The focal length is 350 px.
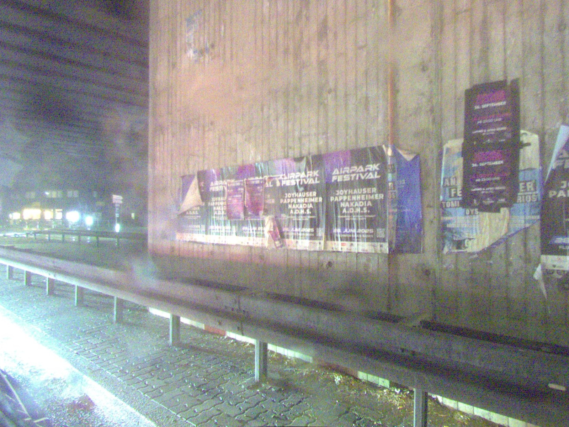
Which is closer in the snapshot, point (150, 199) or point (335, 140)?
point (335, 140)

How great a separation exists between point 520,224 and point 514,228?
0.05 m

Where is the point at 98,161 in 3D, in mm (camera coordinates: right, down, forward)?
(-11358, -3077, 21960)

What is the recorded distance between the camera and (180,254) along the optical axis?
453cm

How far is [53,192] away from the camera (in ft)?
192

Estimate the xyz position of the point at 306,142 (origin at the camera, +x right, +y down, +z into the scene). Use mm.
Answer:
(205, -639, 3261)

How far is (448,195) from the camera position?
2.45 m

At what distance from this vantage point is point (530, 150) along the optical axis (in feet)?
6.98

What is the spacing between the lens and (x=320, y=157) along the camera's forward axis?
10.3 ft

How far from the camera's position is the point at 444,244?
97.9 inches

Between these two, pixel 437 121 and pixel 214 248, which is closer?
pixel 437 121

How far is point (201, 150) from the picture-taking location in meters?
4.27

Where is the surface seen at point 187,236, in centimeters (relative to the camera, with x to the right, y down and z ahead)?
(-120, 27, 443)

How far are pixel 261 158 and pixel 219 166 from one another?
634 millimetres

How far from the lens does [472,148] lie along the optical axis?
7.67ft

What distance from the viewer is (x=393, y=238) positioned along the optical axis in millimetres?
2675

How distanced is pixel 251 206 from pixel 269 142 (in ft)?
2.17

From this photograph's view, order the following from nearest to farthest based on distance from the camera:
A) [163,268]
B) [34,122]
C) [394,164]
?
[394,164]
[163,268]
[34,122]

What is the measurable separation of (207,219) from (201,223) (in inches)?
8.3

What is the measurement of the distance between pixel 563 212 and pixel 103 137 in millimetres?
17401

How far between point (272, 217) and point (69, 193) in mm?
64598

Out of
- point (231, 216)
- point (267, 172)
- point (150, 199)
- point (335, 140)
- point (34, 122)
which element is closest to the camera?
point (335, 140)
